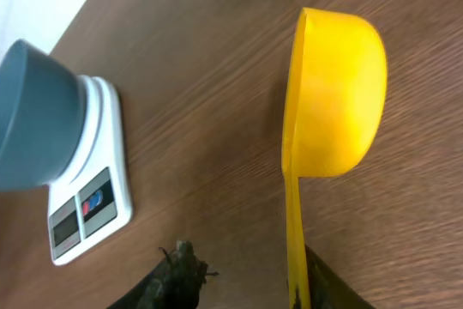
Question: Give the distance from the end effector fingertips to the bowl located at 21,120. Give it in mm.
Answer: I estimate 259 millimeters.

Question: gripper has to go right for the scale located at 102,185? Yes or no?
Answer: No.

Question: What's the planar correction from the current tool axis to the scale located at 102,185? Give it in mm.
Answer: Move 151 millimeters left and 80 millimeters down.

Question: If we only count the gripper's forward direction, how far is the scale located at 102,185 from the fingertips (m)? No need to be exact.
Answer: Looks like 0.18 meters.

